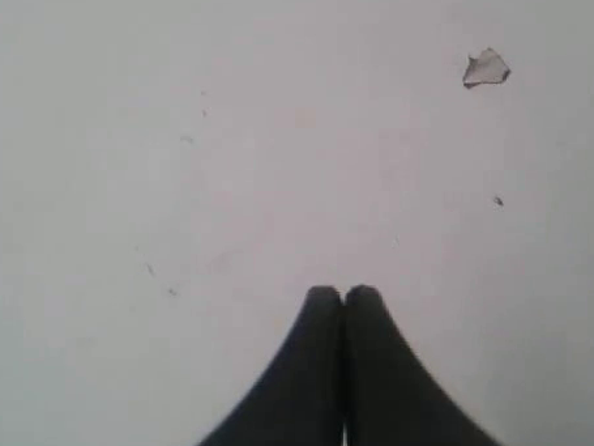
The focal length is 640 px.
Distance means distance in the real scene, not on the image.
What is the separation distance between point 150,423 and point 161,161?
0.116 meters

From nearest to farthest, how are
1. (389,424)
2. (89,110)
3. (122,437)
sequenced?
(389,424)
(122,437)
(89,110)

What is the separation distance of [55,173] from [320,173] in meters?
0.128

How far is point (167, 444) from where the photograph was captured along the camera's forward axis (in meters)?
0.218

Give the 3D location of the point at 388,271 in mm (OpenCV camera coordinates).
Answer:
(33, 17, 230)

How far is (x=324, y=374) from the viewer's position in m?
0.087

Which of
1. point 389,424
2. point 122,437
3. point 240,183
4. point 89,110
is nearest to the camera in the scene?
point 389,424

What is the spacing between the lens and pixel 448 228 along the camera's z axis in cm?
23.3

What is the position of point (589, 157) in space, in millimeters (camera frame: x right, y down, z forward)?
(109, -24, 233)

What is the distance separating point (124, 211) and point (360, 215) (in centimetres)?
10.3

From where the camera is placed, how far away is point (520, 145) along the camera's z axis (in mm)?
244

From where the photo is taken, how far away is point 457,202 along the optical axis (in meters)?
0.238

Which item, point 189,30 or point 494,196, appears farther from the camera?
point 189,30

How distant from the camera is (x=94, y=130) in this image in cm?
31.6

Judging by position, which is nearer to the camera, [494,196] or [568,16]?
[494,196]

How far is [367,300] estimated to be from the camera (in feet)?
0.359

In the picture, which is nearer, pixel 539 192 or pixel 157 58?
pixel 539 192

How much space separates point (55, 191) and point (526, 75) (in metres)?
0.214

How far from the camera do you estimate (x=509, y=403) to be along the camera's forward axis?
19.6cm

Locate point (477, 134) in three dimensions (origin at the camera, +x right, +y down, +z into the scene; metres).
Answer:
(0.072, -0.035, 0.252)

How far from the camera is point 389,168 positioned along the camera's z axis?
0.836 feet

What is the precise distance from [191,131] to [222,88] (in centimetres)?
2.8

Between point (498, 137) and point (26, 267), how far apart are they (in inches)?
7.84
